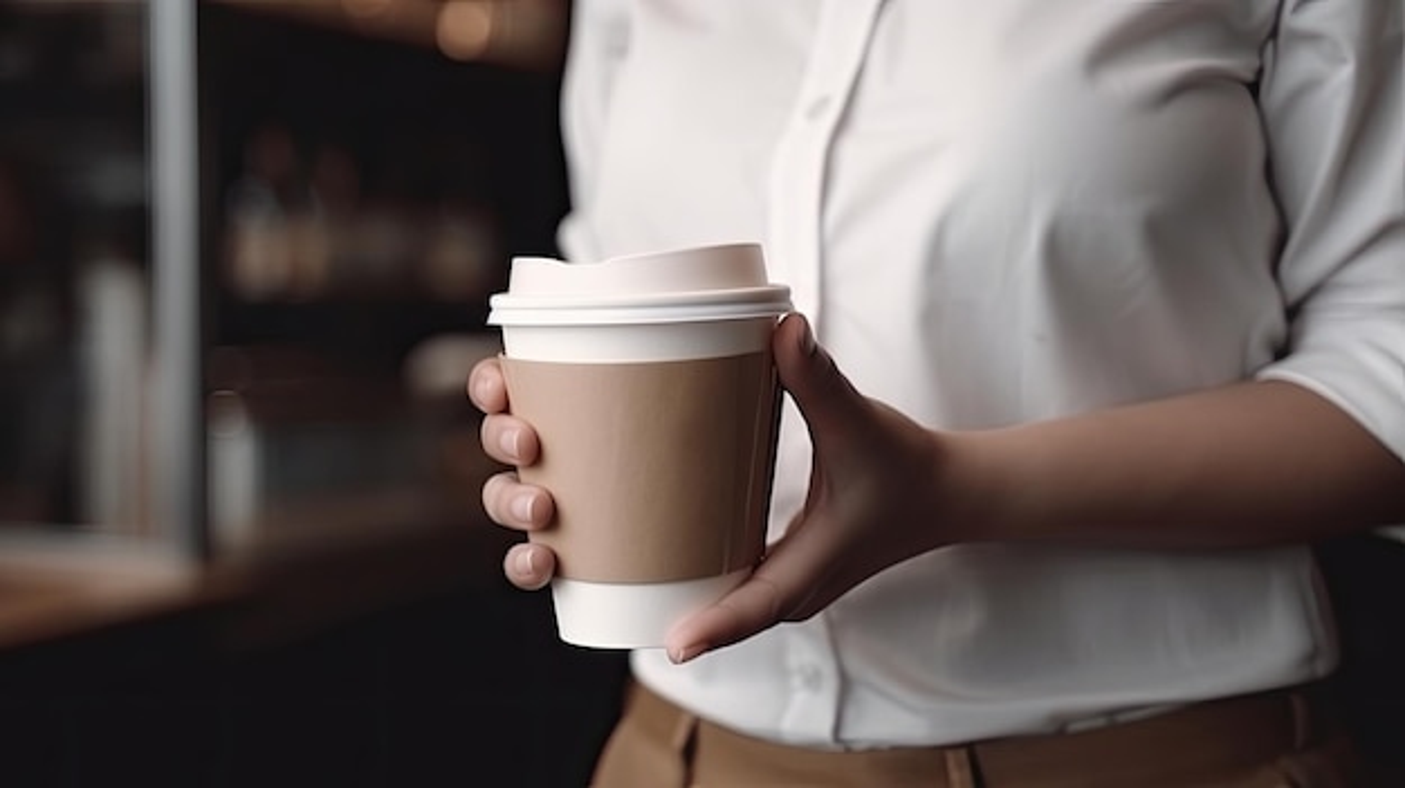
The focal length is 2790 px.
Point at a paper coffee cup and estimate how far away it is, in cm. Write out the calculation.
Location: (647, 429)
Opposite edges: (647, 254), (647, 645)
Span in the image = 645 - 254 = 391 px
True span ≈ 11.7 cm
Depth = focal length × true span / span in the image = 2790 × 11.7 / 391 = 83.5 cm
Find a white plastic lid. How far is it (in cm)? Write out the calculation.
Location: (640, 288)
Opposite edges: (490, 299), (788, 288)
Span in the image = √((788 - 490)² + (299 - 288)²) = 298 px
True span ≈ 8.8 cm
Depth = focal length × true span / span in the image = 2790 × 8.8 / 298 = 82.4 cm
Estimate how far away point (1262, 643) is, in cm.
98.0
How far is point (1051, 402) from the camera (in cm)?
97.2
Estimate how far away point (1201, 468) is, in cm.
94.0
